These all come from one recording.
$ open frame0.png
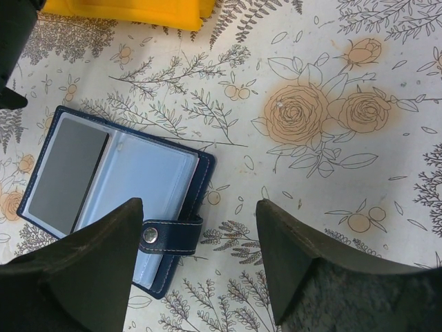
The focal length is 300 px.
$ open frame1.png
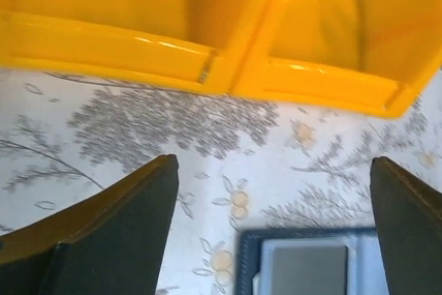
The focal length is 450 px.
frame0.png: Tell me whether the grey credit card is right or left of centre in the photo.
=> left
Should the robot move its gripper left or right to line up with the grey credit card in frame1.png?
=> right
